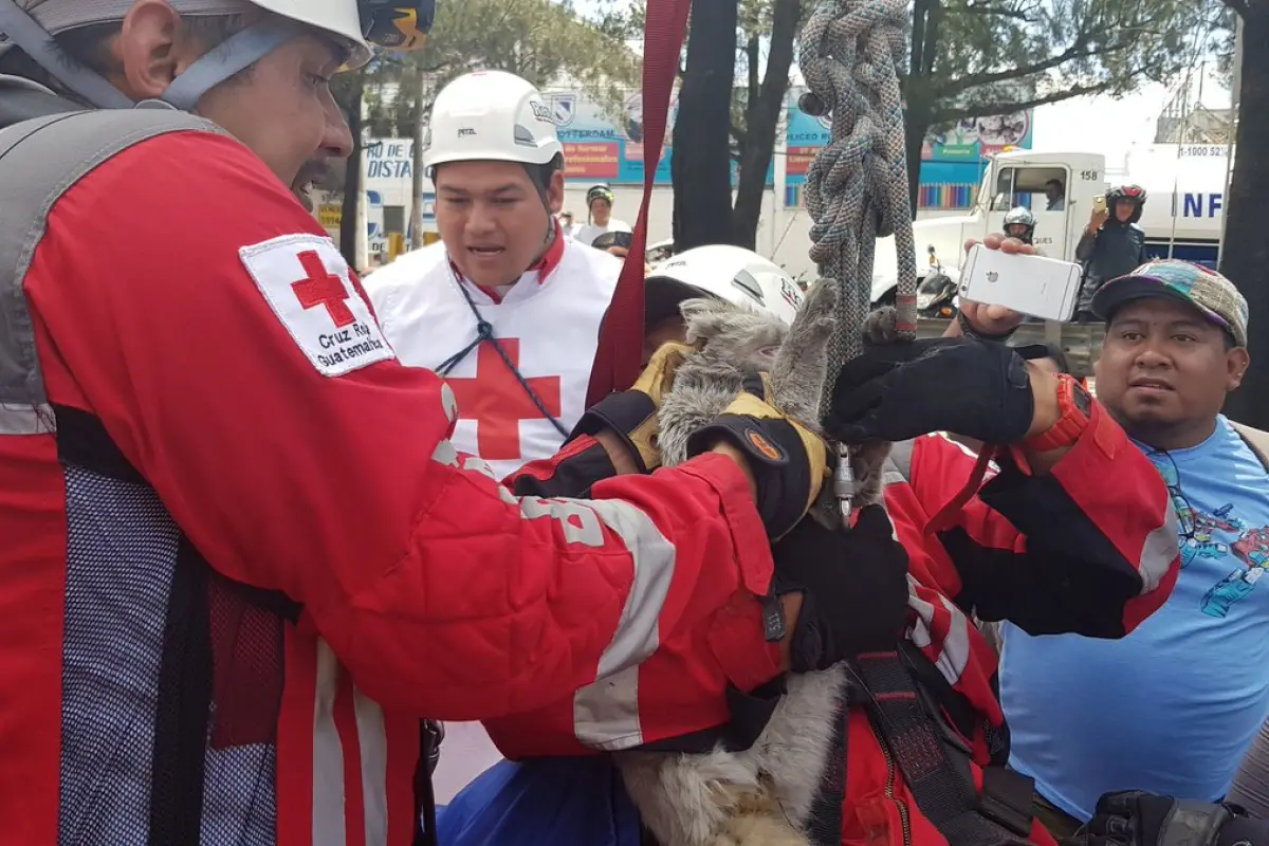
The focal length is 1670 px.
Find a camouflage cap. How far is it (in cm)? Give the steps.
Position in the image: (1181, 290)
Endpoints: (1103, 284), (1246, 305)
Apparent size = √((1246 − 1103)² + (305 − 284)²) = 145 px
Physical size ≈ 21.3 cm
Depth = focal length × physical size / apparent size = 1670 × 21.3 / 145 = 245.3 cm
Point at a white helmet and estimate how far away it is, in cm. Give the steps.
Position in the image: (721, 281)
Endpoints: (645, 279), (795, 284)
Apparent size = √((795 − 645)² + (284 − 279)²) = 150 px
Physical size ≈ 19.6 cm
Depth = focal length × physical size / apparent size = 1670 × 19.6 / 150 = 218.2 cm
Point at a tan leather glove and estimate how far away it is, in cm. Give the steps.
Position in the image: (770, 454)
Endpoints: (735, 399), (806, 511)
Apparent size = √((806 − 735)² + (511 − 399)²) = 133 px
Physical size ≈ 13.2 cm
Depth = focal length × physical size / apparent size = 1670 × 13.2 / 133 = 165.7 cm
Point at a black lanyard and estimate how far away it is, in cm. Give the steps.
Position in the image: (501, 353)
Endpoints: (449, 273), (565, 437)
Apparent size = √((565 − 449)² + (437 − 273)²) = 201 px
Physical size ≈ 32.0 cm
Depth = focal length × physical size / apparent size = 1670 × 32.0 / 201 = 265.9 cm
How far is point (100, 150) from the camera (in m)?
1.426
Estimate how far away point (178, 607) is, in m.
1.467
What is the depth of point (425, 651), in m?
1.467
